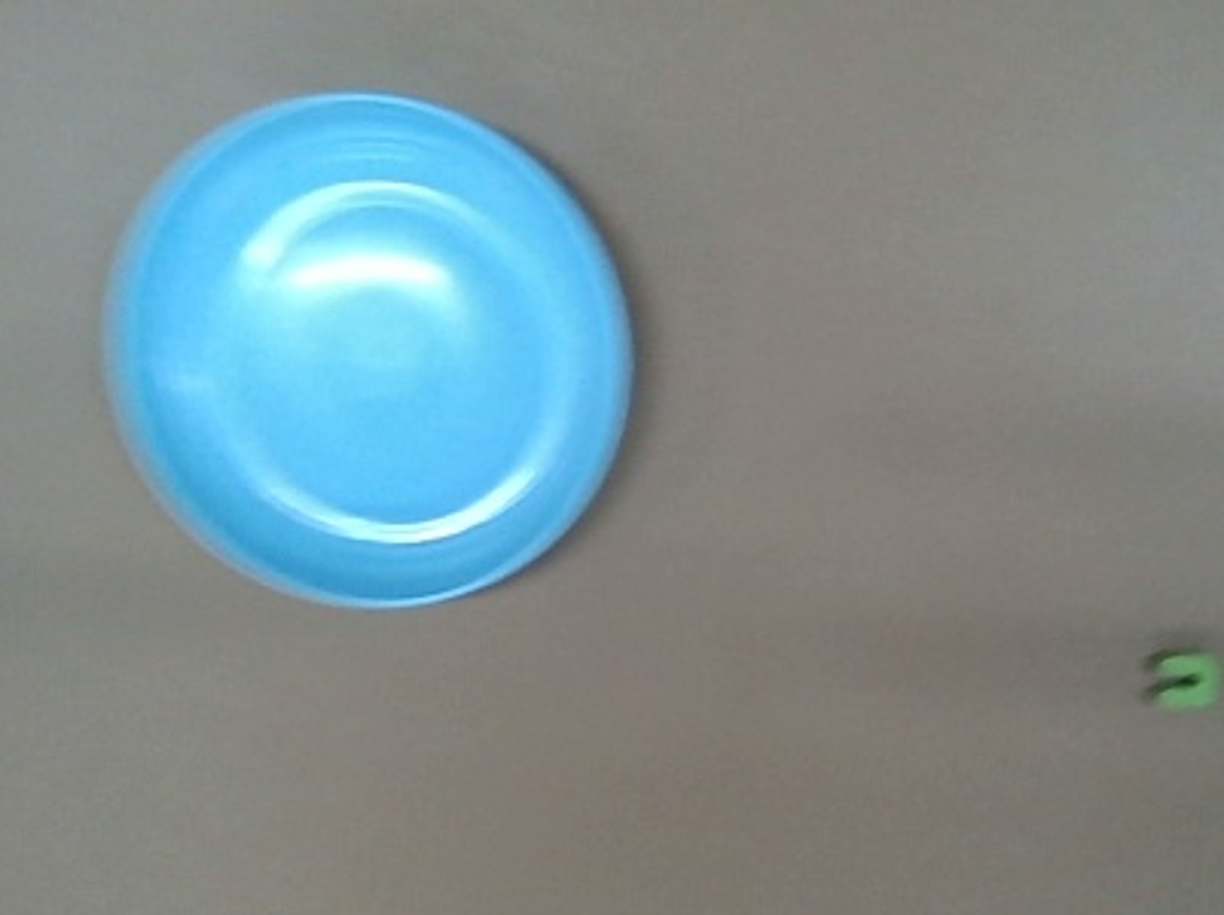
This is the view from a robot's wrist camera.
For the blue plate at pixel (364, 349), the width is 8.0 in.
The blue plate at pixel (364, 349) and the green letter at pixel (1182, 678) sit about 14.7 in from each other.
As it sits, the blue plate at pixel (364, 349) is 0.9 in tall.
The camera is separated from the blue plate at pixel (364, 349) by 18.8 in.
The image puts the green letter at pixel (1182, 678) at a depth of 20.3 in.
